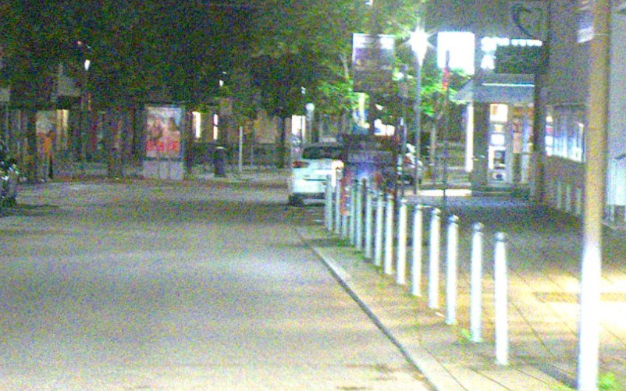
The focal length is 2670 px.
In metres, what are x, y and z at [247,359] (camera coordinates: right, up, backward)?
(-0.48, -1.19, -19.57)

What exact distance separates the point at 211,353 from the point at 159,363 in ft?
2.29

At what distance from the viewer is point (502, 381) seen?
1741 centimetres

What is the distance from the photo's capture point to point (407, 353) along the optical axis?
2019cm

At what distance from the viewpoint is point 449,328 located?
73.8 feet

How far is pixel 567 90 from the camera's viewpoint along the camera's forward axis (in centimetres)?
6502

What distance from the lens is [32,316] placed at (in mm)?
24064

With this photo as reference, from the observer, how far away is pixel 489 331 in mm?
22104

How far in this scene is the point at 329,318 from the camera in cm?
2411

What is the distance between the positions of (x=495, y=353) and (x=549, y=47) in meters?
42.7

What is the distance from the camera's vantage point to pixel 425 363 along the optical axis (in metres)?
19.2

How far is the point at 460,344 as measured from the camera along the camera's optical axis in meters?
20.6

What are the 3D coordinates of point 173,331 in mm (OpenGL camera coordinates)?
(-1174, -1136, -22528)

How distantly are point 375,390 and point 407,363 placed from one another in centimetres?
187

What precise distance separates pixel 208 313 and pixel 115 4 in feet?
179

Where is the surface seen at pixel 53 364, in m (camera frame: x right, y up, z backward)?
(-1.85, -1.20, -19.08)
